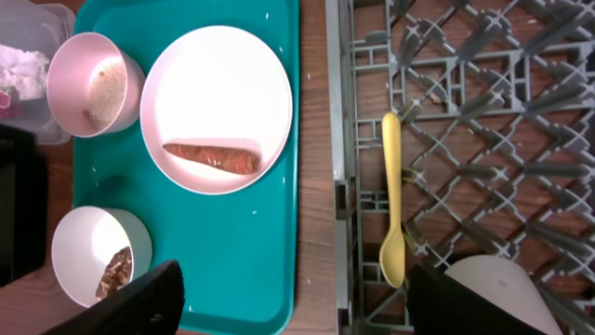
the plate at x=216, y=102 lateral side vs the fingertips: left
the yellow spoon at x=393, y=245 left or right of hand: right
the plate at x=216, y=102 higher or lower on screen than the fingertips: higher
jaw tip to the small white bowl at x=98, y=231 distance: 38.3 cm
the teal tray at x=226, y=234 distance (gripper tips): 27.6 cm
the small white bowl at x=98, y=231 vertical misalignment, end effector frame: 16.2 cm down
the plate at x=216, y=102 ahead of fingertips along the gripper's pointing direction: 27.9 cm
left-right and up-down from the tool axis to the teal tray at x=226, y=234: 8.2 cm left, 14.9 cm down
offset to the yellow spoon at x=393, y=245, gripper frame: 8.7 cm right, 10.3 cm down, 14.3 cm forward
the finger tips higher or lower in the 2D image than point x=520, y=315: higher
